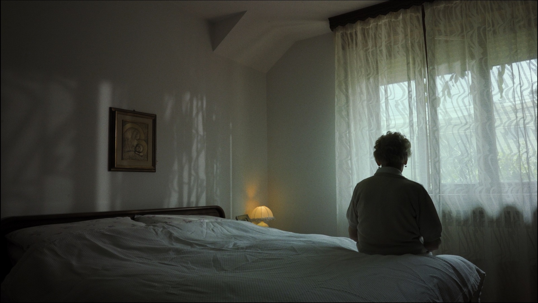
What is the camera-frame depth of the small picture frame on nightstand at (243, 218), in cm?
410.5
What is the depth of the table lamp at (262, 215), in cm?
415.6
